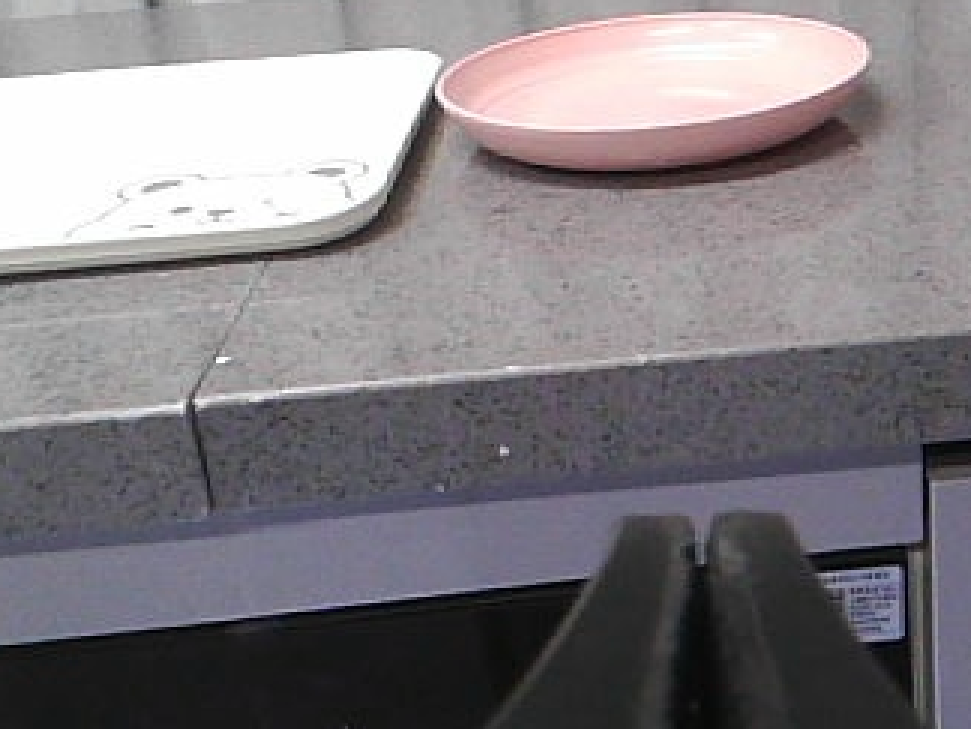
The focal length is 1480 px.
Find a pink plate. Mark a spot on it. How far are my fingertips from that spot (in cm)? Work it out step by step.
Where the fingertips would meet: at (706, 627), depth ≈ 12.0 cm
Pink plate: at (639, 91), depth ≈ 72.4 cm
Forward = object depth - fingertip depth = 72.4 - 12.0 = 60.4 cm
Right of the fingertips ≈ -3.2 cm
Down from the fingertips ≈ -11.2 cm
Distance = sqrt(forward^2 + right^2 + down^2) = sqrt(60.4^2 + (-3.2)^2 + (-11.2)^2) = 61.5 cm
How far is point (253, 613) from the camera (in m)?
0.499
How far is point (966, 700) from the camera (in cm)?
53.2
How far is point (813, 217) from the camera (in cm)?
56.3
